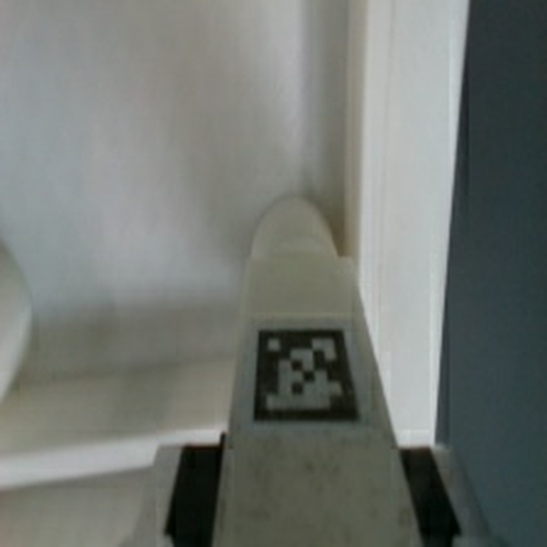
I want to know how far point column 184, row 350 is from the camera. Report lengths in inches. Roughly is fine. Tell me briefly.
Point column 184, row 350 is at a depth of 6 inches.
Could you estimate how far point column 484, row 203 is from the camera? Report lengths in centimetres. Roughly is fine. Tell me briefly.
The camera sees point column 484, row 203 at a depth of 15 centimetres.
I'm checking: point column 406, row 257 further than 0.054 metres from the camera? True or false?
true
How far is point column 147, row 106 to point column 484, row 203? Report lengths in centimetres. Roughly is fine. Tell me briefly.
Taking depth into account, point column 147, row 106 and point column 484, row 203 are 12 centimetres apart.
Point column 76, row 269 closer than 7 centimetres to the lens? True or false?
false
